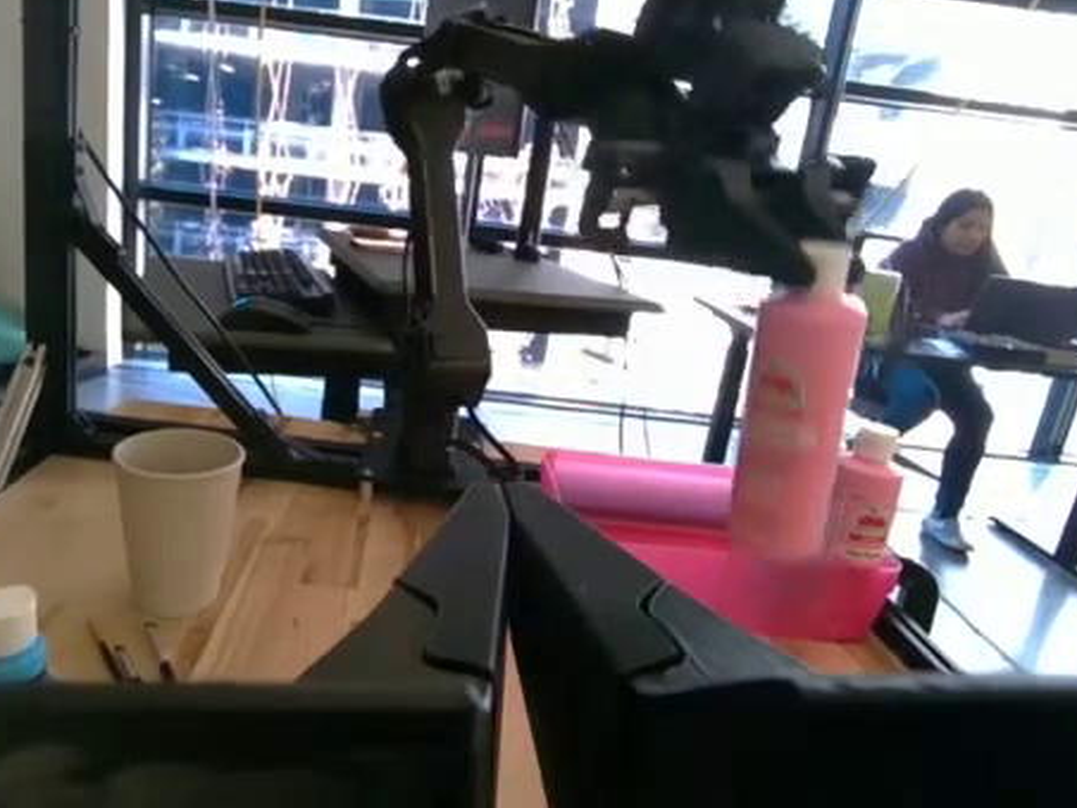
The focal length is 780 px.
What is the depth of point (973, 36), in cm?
331.9
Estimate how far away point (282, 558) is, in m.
0.602
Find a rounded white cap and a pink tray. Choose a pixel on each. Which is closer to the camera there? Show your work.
Rounded white cap: at (5, 620), depth ≈ 33.6 cm
Pink tray: at (646, 499), depth ≈ 73.0 cm
Depths: 33.6 < 73.0
Closer to the camera: rounded white cap
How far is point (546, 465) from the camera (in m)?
0.720
